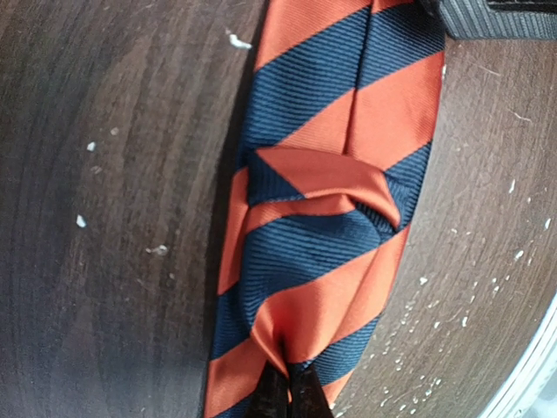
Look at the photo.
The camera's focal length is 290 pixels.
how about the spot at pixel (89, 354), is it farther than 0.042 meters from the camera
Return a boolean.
True
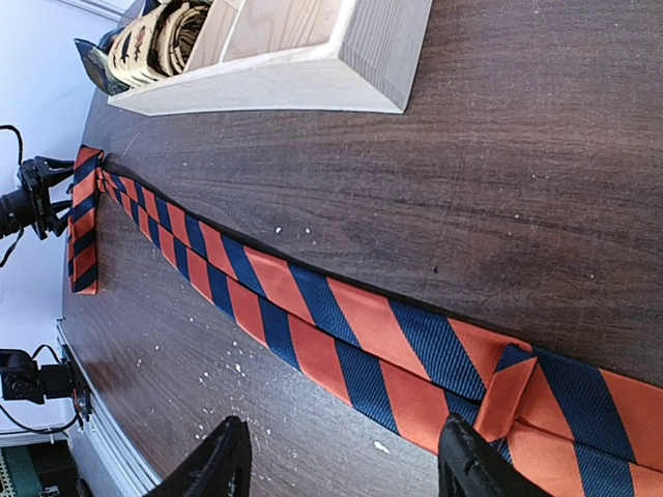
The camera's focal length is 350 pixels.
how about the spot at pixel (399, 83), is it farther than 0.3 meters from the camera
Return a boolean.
False
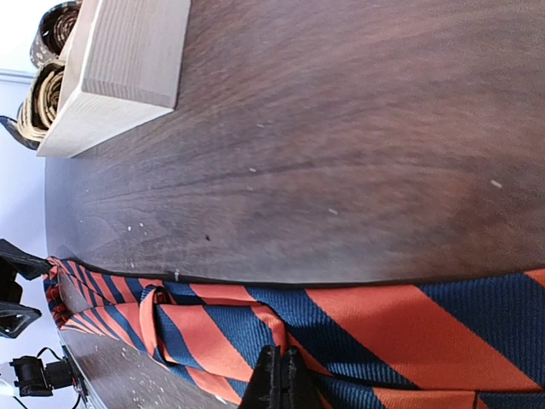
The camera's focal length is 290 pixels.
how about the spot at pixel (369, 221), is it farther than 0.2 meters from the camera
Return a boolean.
False
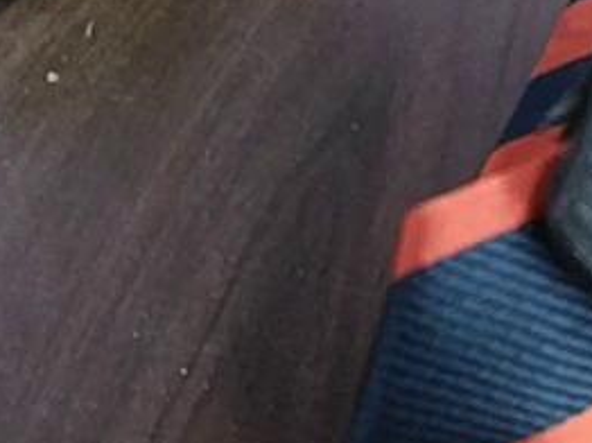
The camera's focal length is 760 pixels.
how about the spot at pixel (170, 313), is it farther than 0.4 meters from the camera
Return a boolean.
False
